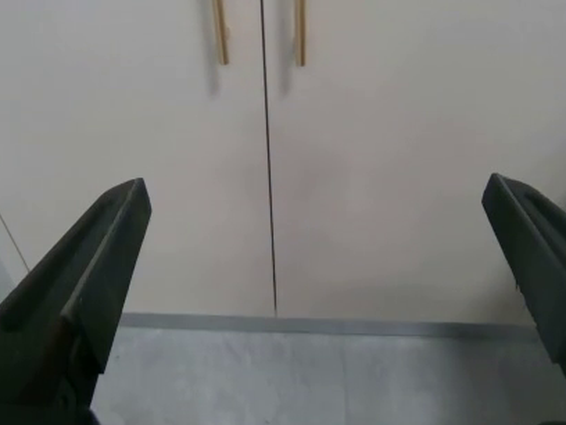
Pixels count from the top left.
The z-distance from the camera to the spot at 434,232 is 641 millimeters.
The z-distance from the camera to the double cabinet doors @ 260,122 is 543 millimeters.
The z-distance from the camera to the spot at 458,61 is 481 millimeters.
